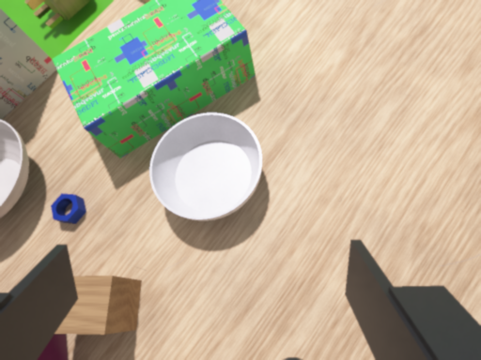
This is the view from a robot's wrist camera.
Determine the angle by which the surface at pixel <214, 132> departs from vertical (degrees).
33
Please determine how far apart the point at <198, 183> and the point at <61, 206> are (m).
0.102
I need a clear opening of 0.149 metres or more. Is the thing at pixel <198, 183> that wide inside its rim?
No
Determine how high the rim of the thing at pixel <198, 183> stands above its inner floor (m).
0.021
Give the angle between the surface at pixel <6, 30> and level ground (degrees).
90
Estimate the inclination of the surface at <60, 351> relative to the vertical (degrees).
0
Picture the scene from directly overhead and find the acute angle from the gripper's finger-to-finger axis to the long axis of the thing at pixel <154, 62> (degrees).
30
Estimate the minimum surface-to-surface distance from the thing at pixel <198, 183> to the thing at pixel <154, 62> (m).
0.019
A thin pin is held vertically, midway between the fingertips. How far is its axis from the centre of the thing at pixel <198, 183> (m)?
0.077
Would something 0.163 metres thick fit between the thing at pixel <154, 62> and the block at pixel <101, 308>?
No
